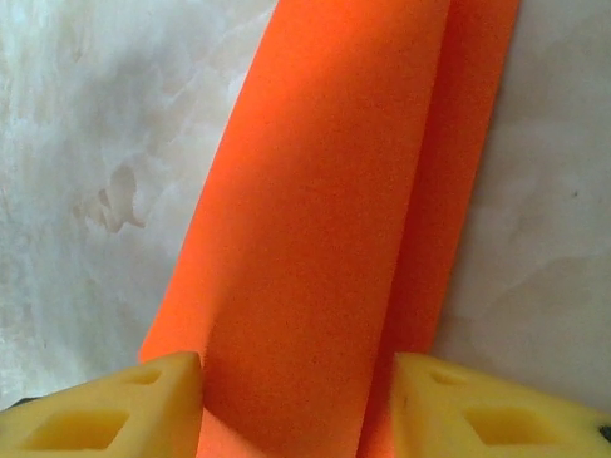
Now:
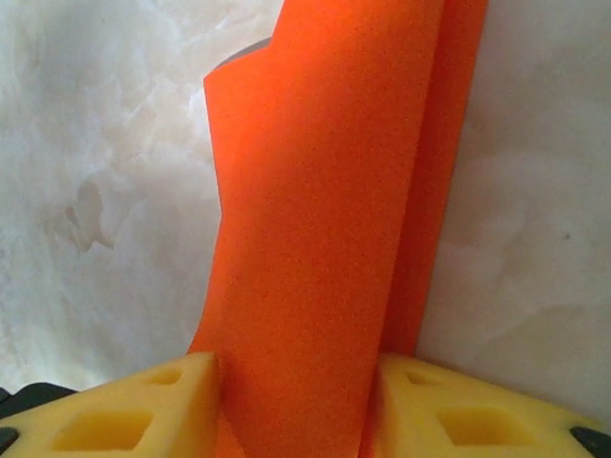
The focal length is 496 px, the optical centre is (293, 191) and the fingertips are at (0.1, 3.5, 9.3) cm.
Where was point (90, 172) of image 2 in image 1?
[126, 156]
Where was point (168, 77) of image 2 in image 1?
[210, 63]
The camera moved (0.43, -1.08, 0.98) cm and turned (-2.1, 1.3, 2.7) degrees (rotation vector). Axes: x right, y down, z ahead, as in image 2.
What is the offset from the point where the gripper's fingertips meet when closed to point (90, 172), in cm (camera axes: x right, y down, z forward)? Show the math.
Same point in image 1: (126, 156)
Lens distortion: small
Without the rotation = (126, 156) rotated by (2.1, -1.3, -2.7) degrees = (111, 146)
Parallax in y = 146 − 172 = -26 px
Pixels from centre = 146 − 191 = -45 px
Depth = (focal length × move down − pixels from centre × move ahead) / parallax = (496 × (-1.08) − (-45) × 0.98) / (-26) = (-535.68 − (-44.1)) / (-26) = -491.58 / (-26) = 18.9 cm
Right of the camera = (x − centre x) × depth / focal length = (90 − 293) × 18.9 / 496 = -7.7 cm
Down from the camera = (y − centre y) × depth / focal length = (172 − 191) × 18.9 / 496 = -0.7 cm
Offset = (right, down, depth) − fingertips = (-7.7, -0.7, 18.9) − (0.1, 3.5, 9.3) = (-7.8, -4.2, 9.6) cm
Would closing now pinch that exact spot? no
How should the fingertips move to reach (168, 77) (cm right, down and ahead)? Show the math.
Same point in image 1: (210, 63)
Lens distortion: small
Without the rotation = (210, 63) rotated by (2.1, -1.3, -2.7) degrees = (191, 47)
Parallax in y = 47 − 77 = -30 px
Pixels from centre = 47 − 191 = -144 px
Depth = (focal length × move down − pixels from centre × move ahead) / parallax = (496 × (-1.08) − (-144) × 0.98) / (-30) = (-535.68 − (-141.12)) / (-30) = -394.56 / (-30) = 13.2 cm
Right of the camera = (x − centre x) × depth / focal length = (168 − 293) × 13.2 / 496 = -3.3 cm
Down from the camera = (y − centre y) × depth / focal length = (77 − 191) × 13.2 / 496 = -3.0 cm
Offset = (right, down, depth) − fingertips = (-3.3, -3.0, 13.2) − (0.1, 3.5, 9.3) = (-3.4, -6.5, 3.9) cm
Would closing now pinch that exact spot? no
